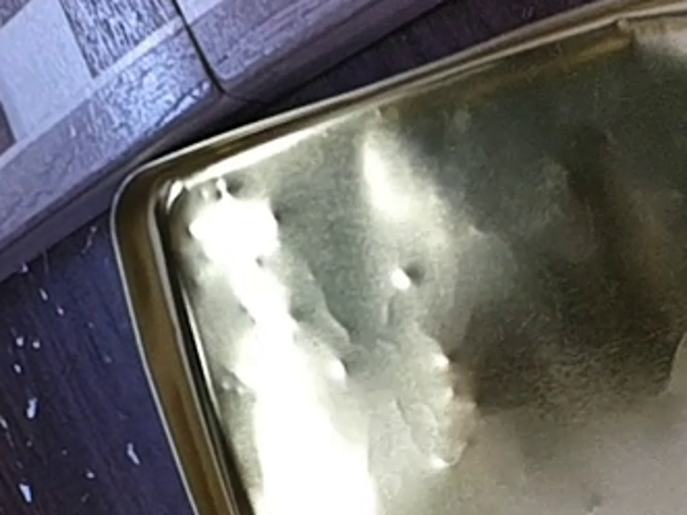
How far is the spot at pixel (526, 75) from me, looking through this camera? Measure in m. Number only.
0.147
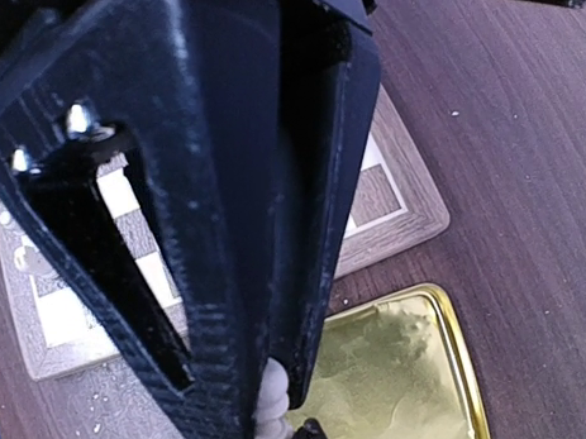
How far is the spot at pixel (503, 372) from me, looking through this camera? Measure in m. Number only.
0.258
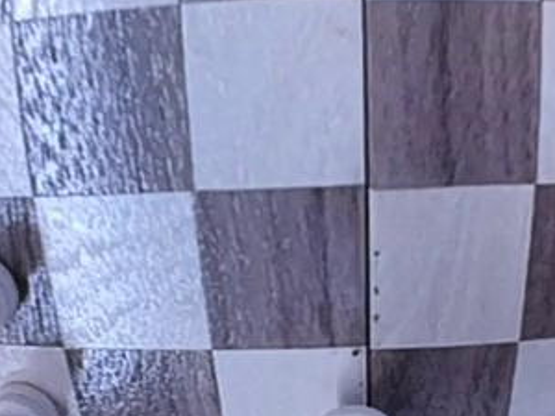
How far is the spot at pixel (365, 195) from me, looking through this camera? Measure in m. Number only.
0.102
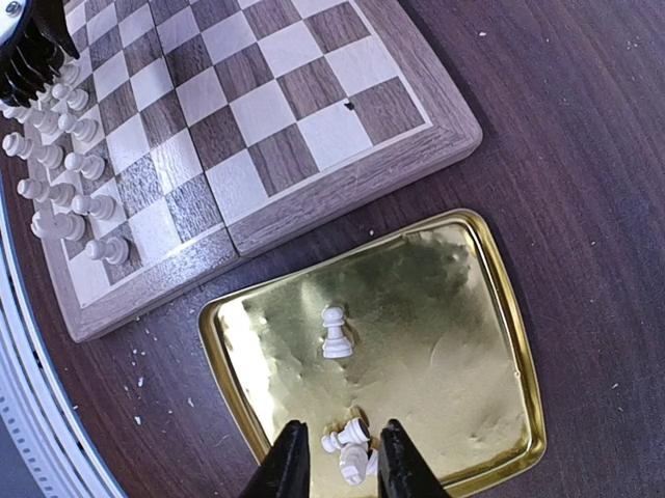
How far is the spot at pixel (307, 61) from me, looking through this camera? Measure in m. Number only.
0.177
